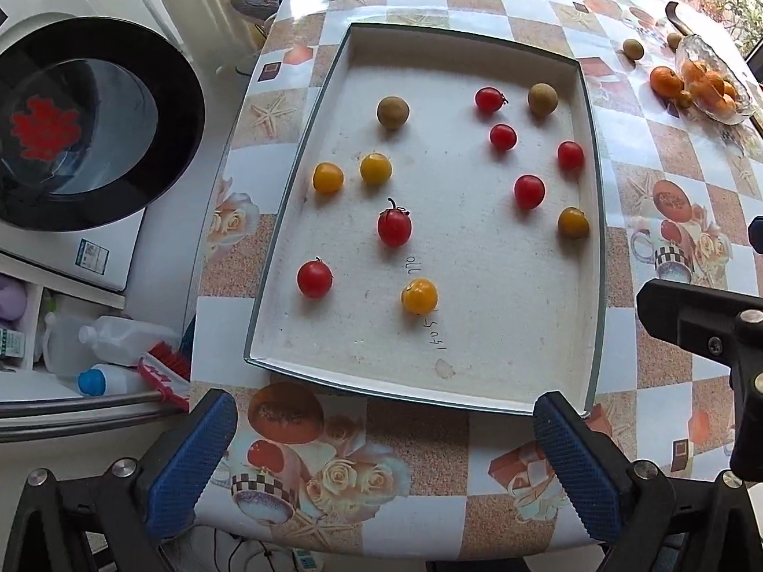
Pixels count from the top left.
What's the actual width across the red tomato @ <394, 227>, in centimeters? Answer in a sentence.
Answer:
My estimate is 2.3 cm.
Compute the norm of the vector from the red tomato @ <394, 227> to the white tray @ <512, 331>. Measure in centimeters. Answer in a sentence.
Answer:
My estimate is 10.2 cm.
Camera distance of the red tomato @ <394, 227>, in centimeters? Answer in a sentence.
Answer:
The camera is 22.0 cm from the red tomato @ <394, 227>.
